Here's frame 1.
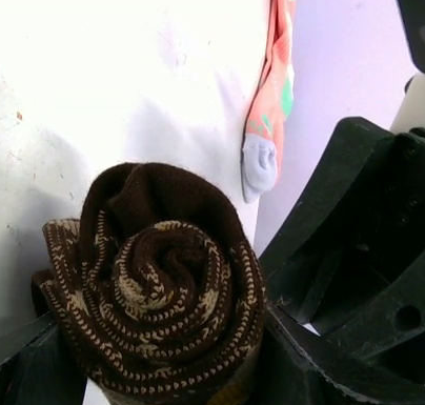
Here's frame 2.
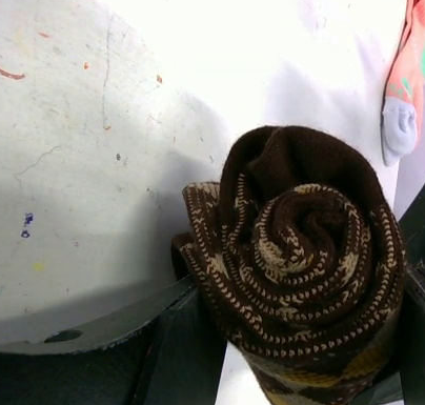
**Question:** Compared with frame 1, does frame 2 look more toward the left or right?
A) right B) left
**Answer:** B

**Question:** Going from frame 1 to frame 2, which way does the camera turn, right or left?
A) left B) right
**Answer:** A

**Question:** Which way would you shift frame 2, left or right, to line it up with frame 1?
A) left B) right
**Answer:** A

